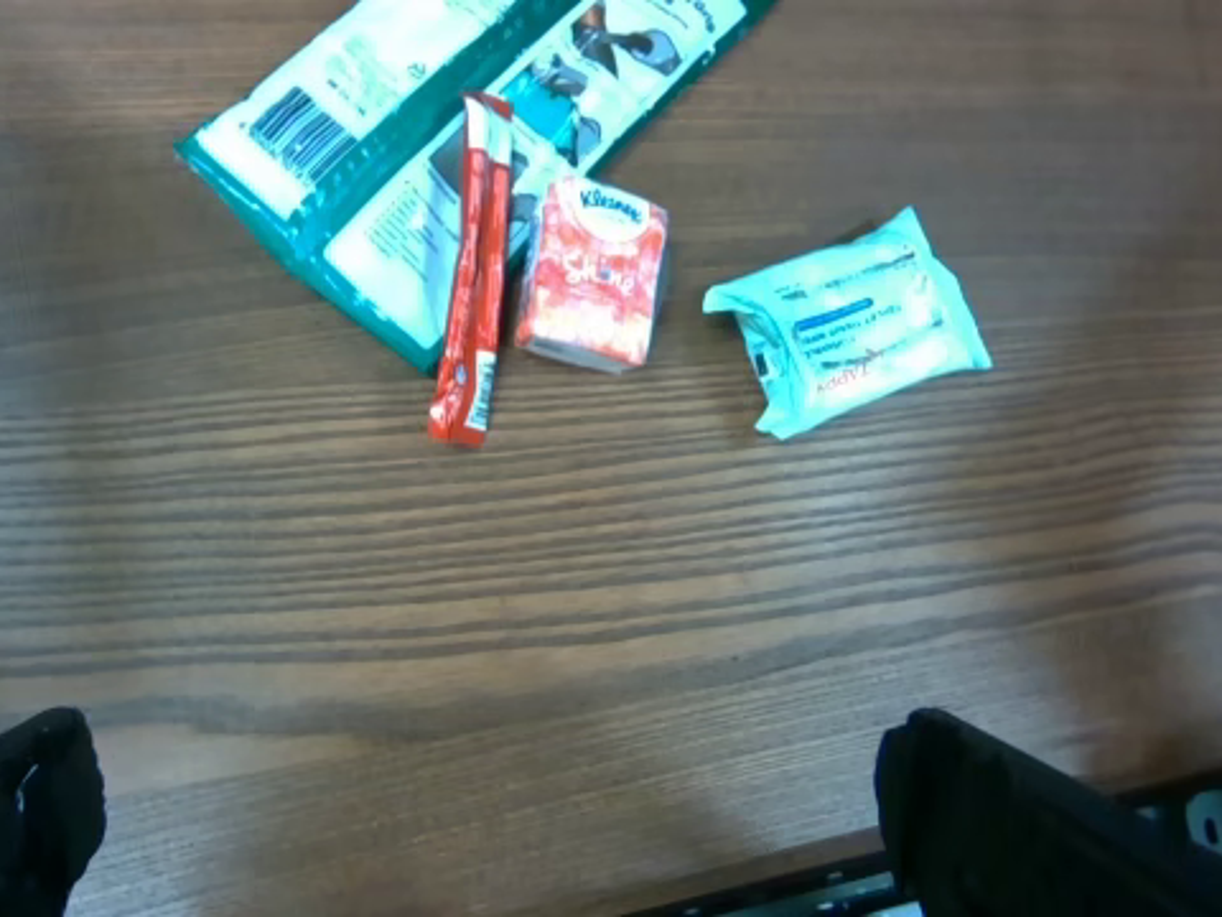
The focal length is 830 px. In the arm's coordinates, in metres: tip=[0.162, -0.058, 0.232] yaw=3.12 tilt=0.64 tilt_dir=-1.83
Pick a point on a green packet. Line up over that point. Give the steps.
Green packet: pixel (327, 156)
Going straight down, the gripper lands at: (391, 638)
Error right in the picture ≈ -0.033 m
Error up in the picture ≈ 0.198 m
Picture right, in the arm's axes = (cos(yaw), sin(yaw)) = (cos(3.12), sin(3.12)) = (-1.000, 0.022)
Picture up, in the arm's axes = (-sin(yaw), cos(yaw)) = (-0.022, -1.000)
Move = error right * picture right + error up * picture up = -0.033 * (-1.000, 0.022) + 0.198 * (-0.022, -1.000) = (0.029, -0.199) m
Goal = tip + move = (0.162, -0.058) + (0.029, -0.199) = (0.191, -0.257) m
Distance to move = sqrt(0.029^2 + (-0.199)^2) = 0.201 m
Lined up to begin with (within 0.02 m)? 0.201 >= 0.02, so no
